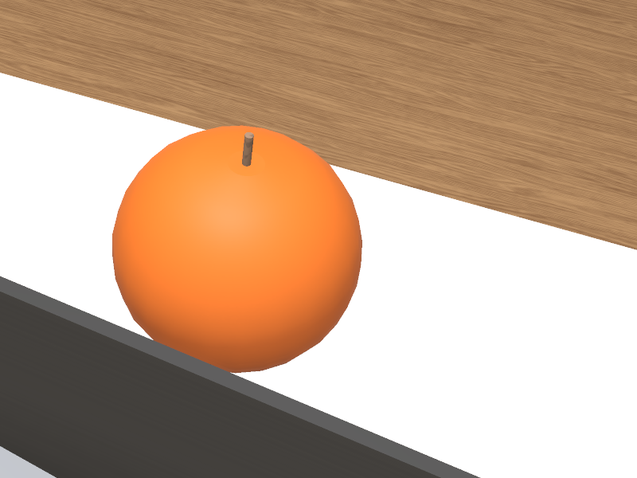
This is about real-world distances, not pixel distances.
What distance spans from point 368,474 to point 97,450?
0.078 metres

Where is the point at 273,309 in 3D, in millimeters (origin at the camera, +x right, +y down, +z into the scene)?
(-12, 19, 365)

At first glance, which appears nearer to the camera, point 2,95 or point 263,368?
point 263,368

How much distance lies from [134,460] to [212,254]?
0.190ft

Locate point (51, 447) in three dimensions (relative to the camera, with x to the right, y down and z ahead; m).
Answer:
(-0.069, 0.054, 0.353)

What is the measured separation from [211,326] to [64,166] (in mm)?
120

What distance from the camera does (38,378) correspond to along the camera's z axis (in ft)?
1.097

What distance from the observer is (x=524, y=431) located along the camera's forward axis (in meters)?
0.402

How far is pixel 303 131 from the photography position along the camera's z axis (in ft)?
4.947

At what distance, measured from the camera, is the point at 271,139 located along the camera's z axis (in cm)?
38.3

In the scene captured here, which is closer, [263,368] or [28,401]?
[28,401]

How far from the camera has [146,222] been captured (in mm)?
369

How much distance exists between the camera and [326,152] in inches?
58.57

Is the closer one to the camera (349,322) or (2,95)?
(349,322)

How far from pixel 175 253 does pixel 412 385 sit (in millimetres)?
91

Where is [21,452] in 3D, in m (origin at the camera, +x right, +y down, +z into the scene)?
(-0.079, 0.057, 0.360)

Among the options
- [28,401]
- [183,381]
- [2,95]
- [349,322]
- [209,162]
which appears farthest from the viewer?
[2,95]

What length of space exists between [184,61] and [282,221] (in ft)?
4.048

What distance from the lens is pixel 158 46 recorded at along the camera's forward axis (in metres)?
1.587

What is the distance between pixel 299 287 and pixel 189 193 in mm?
39

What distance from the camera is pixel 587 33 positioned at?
1704 mm

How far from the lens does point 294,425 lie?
304 millimetres

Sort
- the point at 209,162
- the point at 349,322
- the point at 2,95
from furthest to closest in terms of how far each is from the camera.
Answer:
1. the point at 2,95
2. the point at 349,322
3. the point at 209,162
